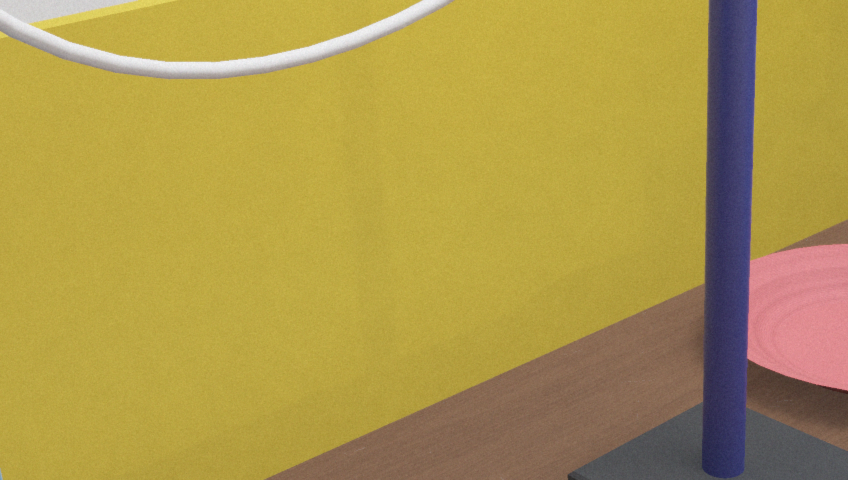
Input: How distant is the surface at (740, 309) from the surface at (729, 257), in centimetres?
Output: 2.7
Input: From this vantage point, how far off is the surface at (715, 316), in centimetres?
Output: 64.3
Input: what depth is the surface at (807, 305) at
Measure in centimetres.
Output: 86.0
